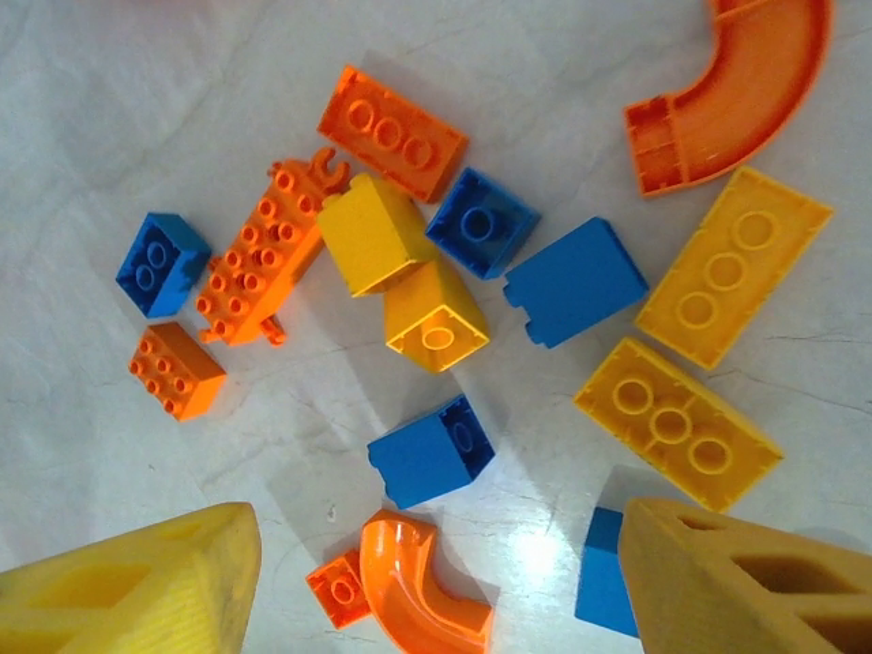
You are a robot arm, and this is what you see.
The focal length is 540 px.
When the blue lego at (577, 282) and the small blue brick at (168, 258) are compared, the object closer to the robot's fingertips is the blue lego.
If the robot picked up the yellow block at (760, 224), it would carry it to the small blue brick at (168, 258) by moving it to the left in the frame.
toward the yellow block at (760, 224), the camera-relative depth direction for the small blue brick at (168, 258): closer
best vertical move in the frame to get away from the yellow block at (760, 224): down
